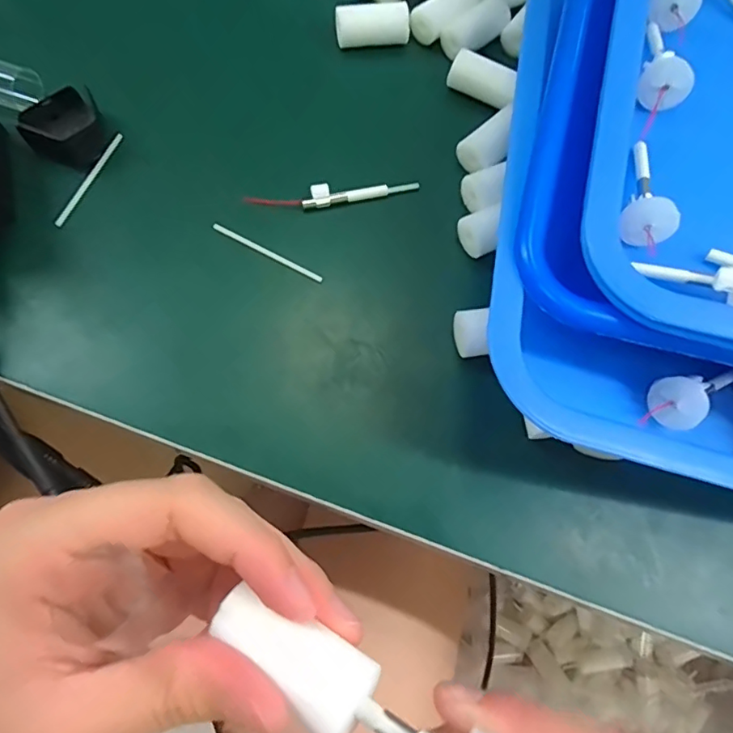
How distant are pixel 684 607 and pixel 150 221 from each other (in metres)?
0.299

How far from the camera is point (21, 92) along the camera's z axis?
0.274m

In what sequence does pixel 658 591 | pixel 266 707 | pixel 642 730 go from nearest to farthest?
pixel 266 707, pixel 658 591, pixel 642 730

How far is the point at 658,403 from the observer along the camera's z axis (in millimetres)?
215

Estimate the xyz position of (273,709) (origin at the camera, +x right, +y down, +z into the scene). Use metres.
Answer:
(-0.020, 0.075, 0.117)

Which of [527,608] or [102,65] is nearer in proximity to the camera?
[102,65]

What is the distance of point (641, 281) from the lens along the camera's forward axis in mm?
207

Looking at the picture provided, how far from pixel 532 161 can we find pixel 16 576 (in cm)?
21.7

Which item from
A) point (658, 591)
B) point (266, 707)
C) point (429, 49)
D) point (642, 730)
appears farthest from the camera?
point (642, 730)

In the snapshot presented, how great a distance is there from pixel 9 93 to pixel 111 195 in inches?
2.88

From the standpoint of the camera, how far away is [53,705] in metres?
0.118

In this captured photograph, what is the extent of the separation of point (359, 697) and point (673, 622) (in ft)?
0.514

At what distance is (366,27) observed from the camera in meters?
0.300

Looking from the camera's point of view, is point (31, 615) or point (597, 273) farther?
point (597, 273)

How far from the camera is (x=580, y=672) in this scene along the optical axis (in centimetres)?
51.4

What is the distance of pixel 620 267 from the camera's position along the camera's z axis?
20.3 cm

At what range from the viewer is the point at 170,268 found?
0.271m

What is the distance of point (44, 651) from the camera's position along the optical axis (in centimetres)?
12.5

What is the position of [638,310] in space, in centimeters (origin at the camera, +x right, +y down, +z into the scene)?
(10.2, -2.1, 20.0)

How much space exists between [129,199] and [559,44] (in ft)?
0.712

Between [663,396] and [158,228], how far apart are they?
245 millimetres

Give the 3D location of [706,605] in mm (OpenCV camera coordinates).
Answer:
(138, 97, 217)

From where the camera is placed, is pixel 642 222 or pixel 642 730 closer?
pixel 642 222
